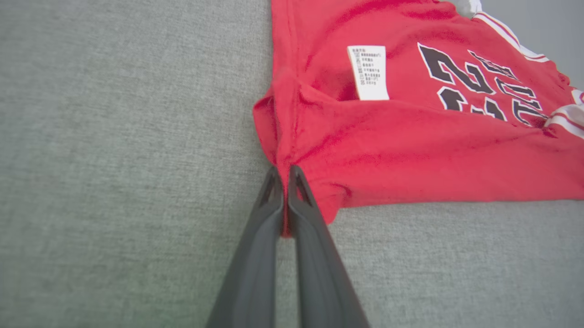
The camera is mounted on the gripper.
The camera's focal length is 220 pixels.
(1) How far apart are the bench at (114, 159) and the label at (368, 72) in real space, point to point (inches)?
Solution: I'd say 5.7 inches.
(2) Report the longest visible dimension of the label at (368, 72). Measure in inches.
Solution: It's about 1.4 inches long.
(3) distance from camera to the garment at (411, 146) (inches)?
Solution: Looks like 5.7 inches.
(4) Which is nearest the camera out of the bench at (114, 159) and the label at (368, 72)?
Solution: The bench sits closer.
